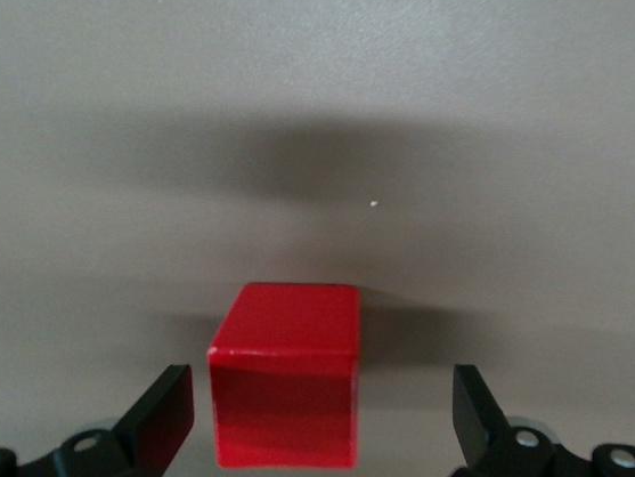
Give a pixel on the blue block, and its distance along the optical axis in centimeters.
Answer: There isn't a blue block in this view.
